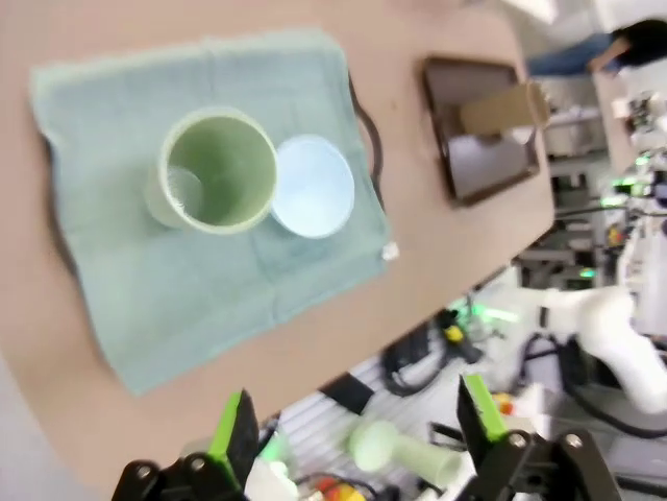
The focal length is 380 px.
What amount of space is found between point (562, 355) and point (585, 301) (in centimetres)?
162.3

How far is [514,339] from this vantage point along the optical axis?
947 mm

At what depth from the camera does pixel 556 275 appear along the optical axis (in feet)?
9.27

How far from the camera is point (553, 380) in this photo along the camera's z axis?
2.15 meters

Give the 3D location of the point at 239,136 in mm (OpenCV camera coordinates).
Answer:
(-72, -91, 274)

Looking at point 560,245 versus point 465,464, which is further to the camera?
point 560,245

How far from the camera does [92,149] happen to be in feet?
1.04

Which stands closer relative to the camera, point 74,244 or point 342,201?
point 74,244

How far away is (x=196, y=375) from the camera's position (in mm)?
400

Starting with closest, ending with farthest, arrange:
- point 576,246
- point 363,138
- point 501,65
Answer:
point 363,138, point 501,65, point 576,246

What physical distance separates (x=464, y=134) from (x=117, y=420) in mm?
717

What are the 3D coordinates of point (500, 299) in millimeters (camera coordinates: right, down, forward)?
(453, 116, 960)

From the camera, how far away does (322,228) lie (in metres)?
0.43

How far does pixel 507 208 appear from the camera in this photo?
2.559 ft

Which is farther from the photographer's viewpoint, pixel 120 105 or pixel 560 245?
pixel 560 245

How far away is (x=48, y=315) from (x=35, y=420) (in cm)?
11.8

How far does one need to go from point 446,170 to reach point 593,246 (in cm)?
192.5

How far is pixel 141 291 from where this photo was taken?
1.165ft

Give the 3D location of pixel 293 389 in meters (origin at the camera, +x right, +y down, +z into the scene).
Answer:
(-0.053, 0.175, 0.477)

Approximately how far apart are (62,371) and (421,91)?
660 millimetres

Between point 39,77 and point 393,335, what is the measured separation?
0.59 m

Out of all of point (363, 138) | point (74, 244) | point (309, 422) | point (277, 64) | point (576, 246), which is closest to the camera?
point (74, 244)

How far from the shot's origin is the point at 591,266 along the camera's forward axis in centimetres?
199.4
